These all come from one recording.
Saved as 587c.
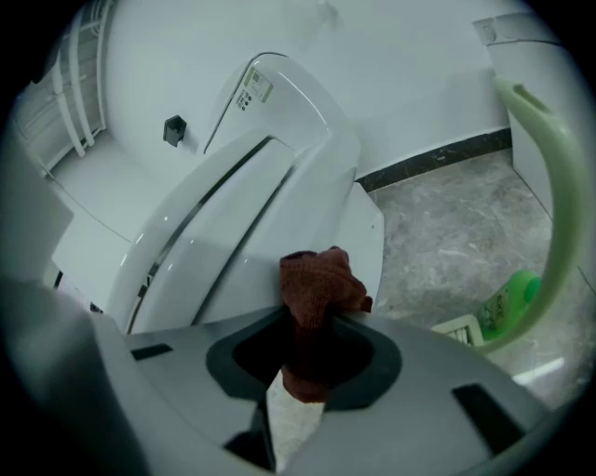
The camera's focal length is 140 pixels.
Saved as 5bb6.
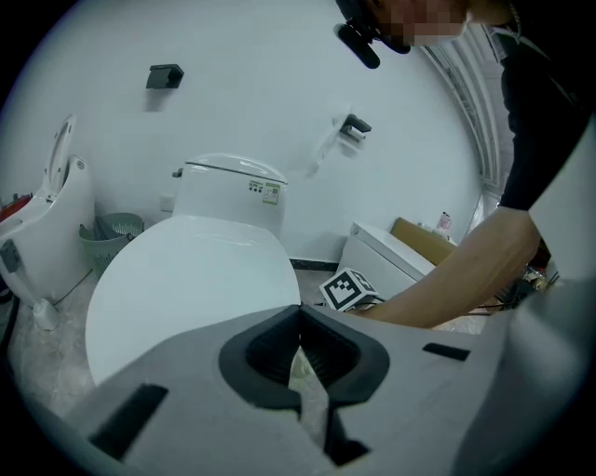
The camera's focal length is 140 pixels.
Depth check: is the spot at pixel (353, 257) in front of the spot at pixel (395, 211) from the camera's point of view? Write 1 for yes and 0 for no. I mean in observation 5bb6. 1
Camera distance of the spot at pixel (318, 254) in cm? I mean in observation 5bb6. 111.5
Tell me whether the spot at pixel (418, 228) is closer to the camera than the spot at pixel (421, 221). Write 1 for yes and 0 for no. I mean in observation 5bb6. 1
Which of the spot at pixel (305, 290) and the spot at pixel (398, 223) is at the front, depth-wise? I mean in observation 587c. spot at pixel (305, 290)
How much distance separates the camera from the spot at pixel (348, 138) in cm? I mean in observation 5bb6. 77.8
